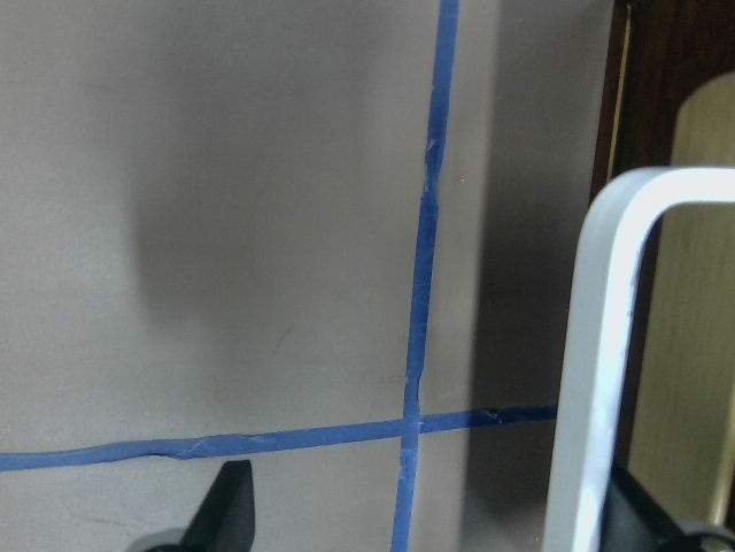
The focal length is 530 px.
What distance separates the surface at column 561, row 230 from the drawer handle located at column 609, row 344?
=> 15.2 cm
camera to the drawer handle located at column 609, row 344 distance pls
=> 15.5 cm
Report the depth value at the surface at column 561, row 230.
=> 29.4 cm
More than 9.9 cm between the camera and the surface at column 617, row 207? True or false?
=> True
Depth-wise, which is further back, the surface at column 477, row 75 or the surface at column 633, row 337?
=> The surface at column 477, row 75
